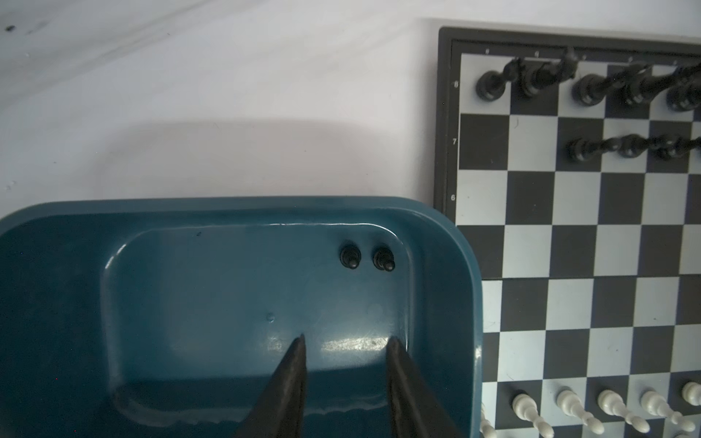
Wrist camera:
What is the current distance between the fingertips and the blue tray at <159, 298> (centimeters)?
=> From the end effector fingertips to the blue tray it is 15.5 cm.
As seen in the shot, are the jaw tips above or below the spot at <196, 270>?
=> The jaw tips appear below the spot at <196, 270> in the shot.
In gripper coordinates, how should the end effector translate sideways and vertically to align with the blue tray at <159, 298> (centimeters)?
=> The alignment correction needed for the blue tray at <159, 298> in gripper coordinates is 13.2 cm left and 4.2 cm down.
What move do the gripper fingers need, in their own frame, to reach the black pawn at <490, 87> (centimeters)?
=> To bring the fingertips to the black pawn at <490, 87>, the gripper must move 9.5 cm right, 8.4 cm up and 11.3 cm forward.
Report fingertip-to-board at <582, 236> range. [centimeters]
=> The board sits 19.5 cm from the gripper's fingertips.
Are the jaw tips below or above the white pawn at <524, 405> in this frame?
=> The jaw tips appear above the white pawn at <524, 405> in the frame.
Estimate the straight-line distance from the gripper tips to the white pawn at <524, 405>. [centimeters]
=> Distance from the claw tips to the white pawn at <524, 405> is estimated at 17.2 cm.
